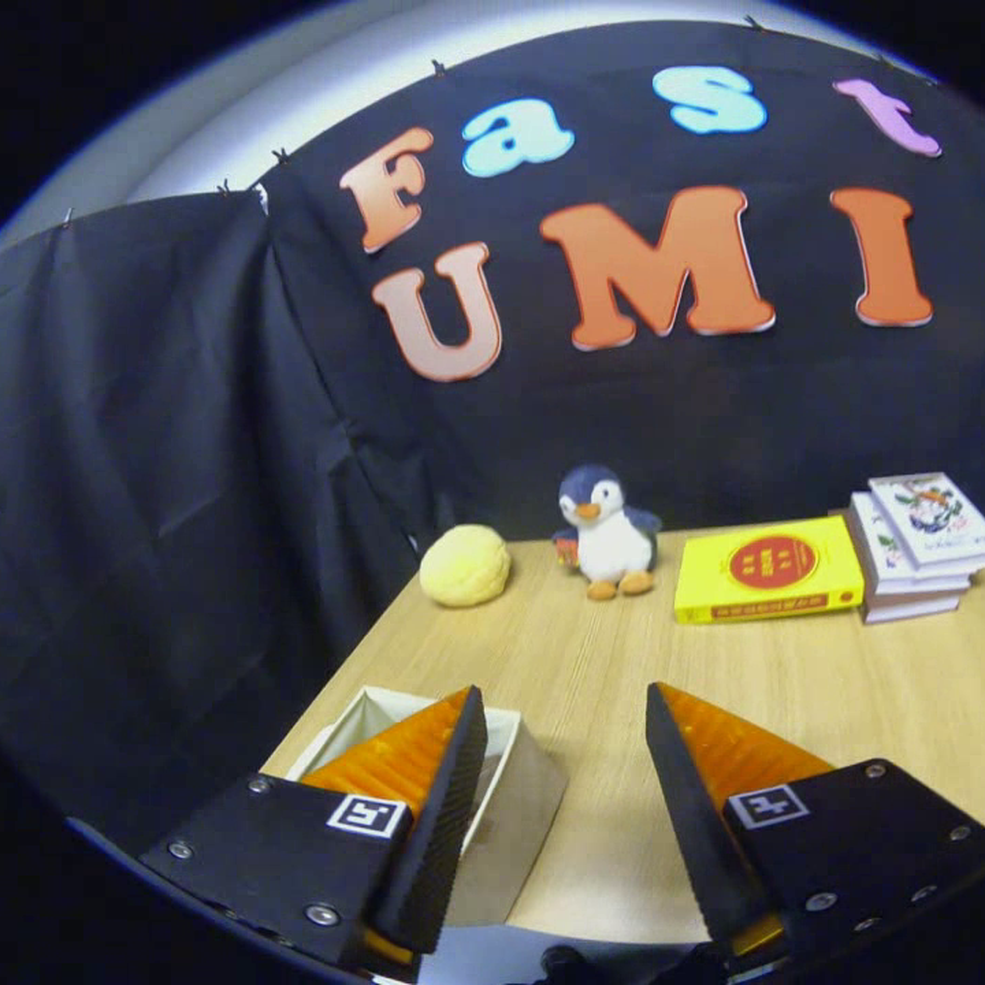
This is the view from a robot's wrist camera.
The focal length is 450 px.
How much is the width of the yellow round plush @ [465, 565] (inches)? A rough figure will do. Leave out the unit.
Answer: 6
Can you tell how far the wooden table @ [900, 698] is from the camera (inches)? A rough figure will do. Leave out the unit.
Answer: 15
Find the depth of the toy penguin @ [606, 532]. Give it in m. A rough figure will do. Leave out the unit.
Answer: 0.71
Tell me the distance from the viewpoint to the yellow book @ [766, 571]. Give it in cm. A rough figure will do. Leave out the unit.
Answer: 59
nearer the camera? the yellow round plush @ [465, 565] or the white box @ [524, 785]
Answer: white box
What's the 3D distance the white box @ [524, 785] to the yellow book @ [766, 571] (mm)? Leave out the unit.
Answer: 463
